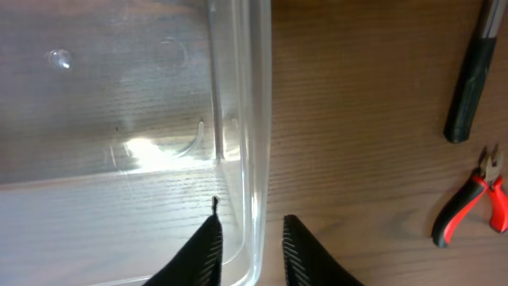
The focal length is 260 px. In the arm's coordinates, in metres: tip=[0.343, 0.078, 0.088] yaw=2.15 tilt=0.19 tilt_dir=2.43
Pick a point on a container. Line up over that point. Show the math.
Container: at (136, 75)
Spot straight below the gripper: (226, 139)
Offset right in the picture: about -0.054 m
Offset up in the picture: about 0.046 m
Picture right, in the arm's axes = (cos(yaw), sin(yaw)) = (cos(2.15), sin(2.15)) = (-0.547, 0.837)
Picture up, in the arm's axes = (-sin(yaw), cos(yaw)) = (-0.837, -0.547)
Move = offset right * picture right + offset up * picture up = -0.054 * (-0.547, 0.837) + 0.046 * (-0.837, -0.547) = (-0.009, -0.070) m
New position = tip + move = (0.343, 0.078) + (-0.009, -0.070) = (0.334, 0.008) m
Length of the move = sqrt((-0.009)^2 + (-0.070)^2) = 0.071 m
Lined up before the move (within 0.02 m)? 0.071 >= 0.02, so no
